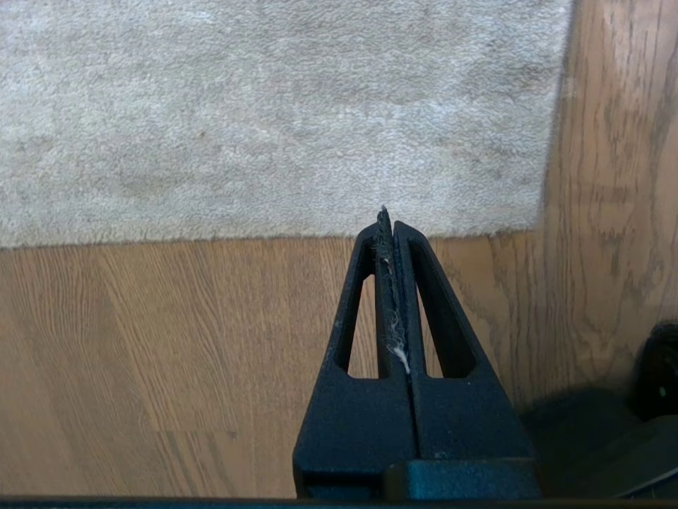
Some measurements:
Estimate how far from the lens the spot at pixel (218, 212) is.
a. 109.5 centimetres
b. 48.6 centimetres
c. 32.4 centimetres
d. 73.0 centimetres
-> b
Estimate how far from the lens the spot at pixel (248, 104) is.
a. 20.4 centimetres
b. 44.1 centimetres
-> b
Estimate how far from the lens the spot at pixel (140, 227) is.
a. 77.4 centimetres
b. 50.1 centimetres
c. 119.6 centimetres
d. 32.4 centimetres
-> b
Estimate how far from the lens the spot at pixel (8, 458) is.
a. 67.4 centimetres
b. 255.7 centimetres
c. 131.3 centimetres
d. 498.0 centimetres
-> a
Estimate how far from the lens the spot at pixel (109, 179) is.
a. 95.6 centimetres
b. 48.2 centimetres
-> b
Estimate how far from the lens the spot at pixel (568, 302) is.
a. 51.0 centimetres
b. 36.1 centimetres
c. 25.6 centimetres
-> a
